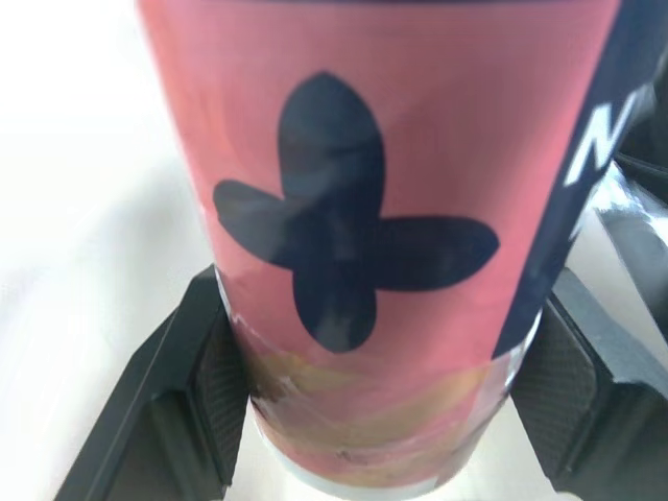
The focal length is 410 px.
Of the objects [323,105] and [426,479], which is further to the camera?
[426,479]

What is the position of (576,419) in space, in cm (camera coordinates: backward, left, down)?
(-6.1, -3.6, 2.5)

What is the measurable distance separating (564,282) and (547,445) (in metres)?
0.027

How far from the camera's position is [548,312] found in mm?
66

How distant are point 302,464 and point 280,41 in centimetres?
7.1

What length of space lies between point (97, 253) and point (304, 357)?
245 millimetres

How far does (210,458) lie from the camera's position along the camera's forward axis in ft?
0.206

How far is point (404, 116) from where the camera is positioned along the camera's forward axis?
0.044m

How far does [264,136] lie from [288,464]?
0.211 ft

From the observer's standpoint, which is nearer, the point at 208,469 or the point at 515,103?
the point at 515,103

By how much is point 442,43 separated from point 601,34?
1.7 cm

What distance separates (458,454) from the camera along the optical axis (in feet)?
0.241

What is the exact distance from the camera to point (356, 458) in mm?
68

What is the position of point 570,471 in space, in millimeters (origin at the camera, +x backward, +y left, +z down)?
(-64, -37, 35)

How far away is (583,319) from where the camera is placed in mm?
63

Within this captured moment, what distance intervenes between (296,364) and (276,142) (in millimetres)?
31

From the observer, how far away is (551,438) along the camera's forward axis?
6.6 cm

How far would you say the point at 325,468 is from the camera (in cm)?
7.3

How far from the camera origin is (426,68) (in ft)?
0.133

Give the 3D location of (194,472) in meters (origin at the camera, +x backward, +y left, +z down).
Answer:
(-0.062, 0.021, 0.034)

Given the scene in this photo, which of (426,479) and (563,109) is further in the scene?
(426,479)
